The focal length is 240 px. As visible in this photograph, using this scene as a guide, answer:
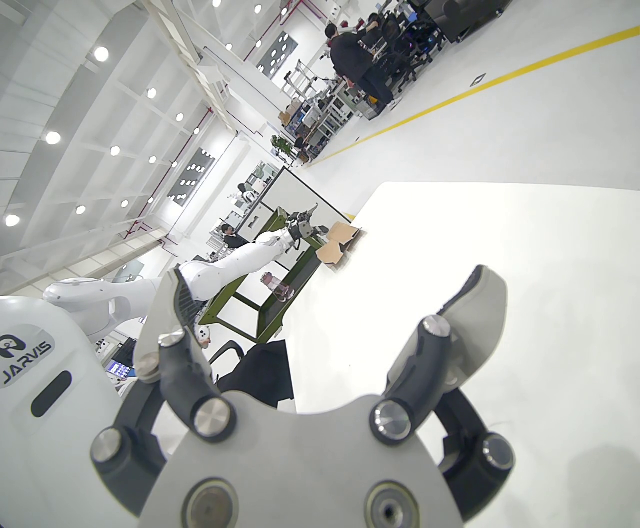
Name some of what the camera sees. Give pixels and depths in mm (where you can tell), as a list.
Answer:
- dark green bench [308, 272]
- small carton [339, 244]: 747 mm

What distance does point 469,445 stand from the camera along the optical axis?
0.208 feet

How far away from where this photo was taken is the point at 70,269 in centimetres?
459.5

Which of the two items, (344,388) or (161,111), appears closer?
(344,388)

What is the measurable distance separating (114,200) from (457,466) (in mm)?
7151

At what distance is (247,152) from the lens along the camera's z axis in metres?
6.340

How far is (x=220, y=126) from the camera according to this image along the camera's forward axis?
21.519 feet

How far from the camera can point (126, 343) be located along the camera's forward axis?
4.395 metres

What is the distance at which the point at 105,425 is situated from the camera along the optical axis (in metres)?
0.310

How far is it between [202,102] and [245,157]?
2082mm

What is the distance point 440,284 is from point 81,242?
22.197 feet

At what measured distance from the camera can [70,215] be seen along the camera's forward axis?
4.394m

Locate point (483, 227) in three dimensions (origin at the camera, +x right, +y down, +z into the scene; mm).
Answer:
(280, -40, 383)

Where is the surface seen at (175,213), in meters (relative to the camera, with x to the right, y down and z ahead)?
(-3.682, -1.013, 6.204)

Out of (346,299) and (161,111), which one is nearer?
(346,299)

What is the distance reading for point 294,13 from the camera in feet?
19.205

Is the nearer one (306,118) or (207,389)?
(207,389)

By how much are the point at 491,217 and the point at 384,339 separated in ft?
0.909
